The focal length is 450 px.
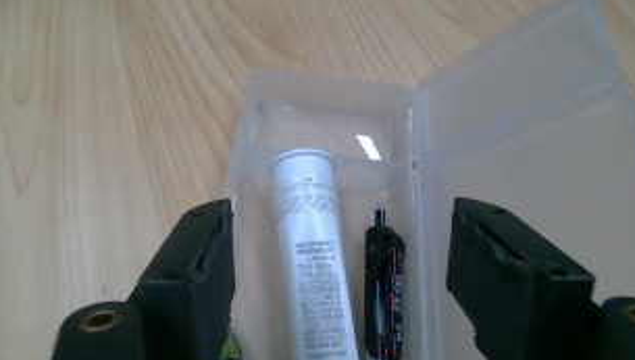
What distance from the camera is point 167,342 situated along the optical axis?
2.71 inches

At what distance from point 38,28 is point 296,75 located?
0.136 m

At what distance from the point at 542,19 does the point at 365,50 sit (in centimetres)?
9.0

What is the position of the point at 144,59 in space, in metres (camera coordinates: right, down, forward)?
(-0.085, -0.059, 0.223)

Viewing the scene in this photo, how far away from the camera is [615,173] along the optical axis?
0.131m

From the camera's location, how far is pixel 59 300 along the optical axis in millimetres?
157

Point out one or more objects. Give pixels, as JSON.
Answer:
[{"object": "clear case", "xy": [367, 144]}]

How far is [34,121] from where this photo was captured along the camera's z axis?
0.648ft

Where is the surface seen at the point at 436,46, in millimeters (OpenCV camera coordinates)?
(63, -71, 246)

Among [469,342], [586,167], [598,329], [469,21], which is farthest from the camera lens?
[469,21]

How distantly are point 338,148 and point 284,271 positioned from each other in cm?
7.2

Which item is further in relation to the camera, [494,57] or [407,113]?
[407,113]

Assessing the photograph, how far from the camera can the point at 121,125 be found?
200 mm

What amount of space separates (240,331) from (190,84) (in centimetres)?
12.1

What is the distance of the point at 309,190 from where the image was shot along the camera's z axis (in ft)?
0.526

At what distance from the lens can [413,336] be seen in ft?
0.529

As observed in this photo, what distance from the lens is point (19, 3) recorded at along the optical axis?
0.238 meters
